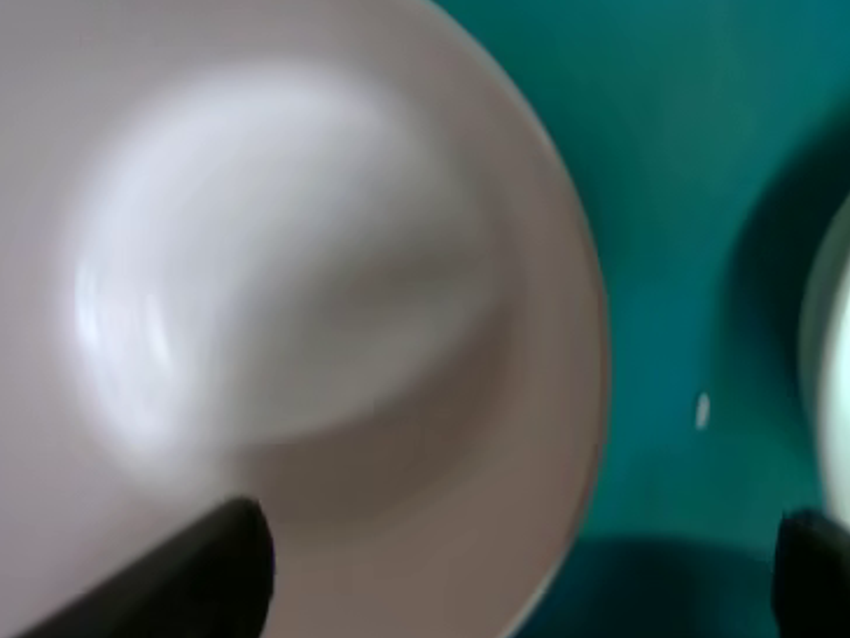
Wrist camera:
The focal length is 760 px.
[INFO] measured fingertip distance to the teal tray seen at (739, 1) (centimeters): 10
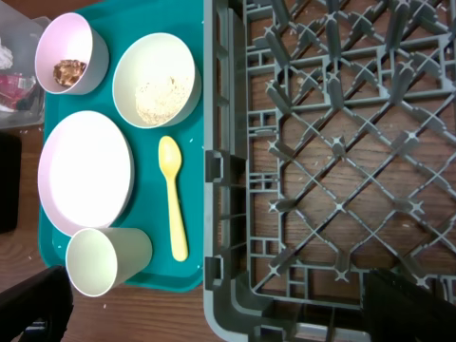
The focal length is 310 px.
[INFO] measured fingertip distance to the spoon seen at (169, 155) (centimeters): 31
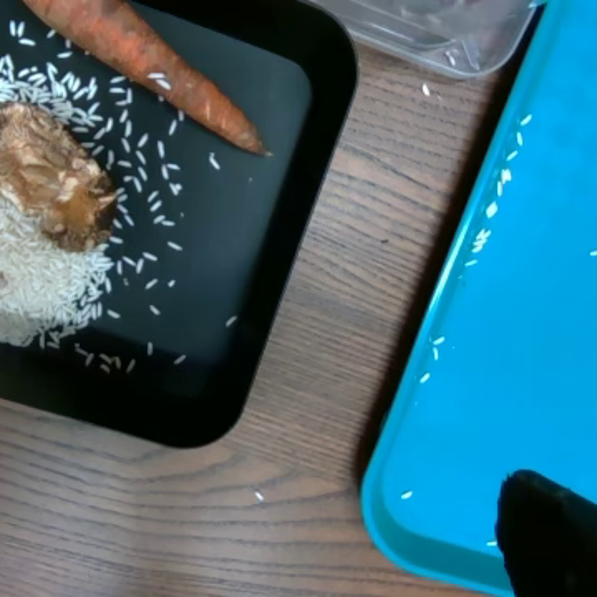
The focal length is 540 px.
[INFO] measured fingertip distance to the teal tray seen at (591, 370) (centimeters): 26
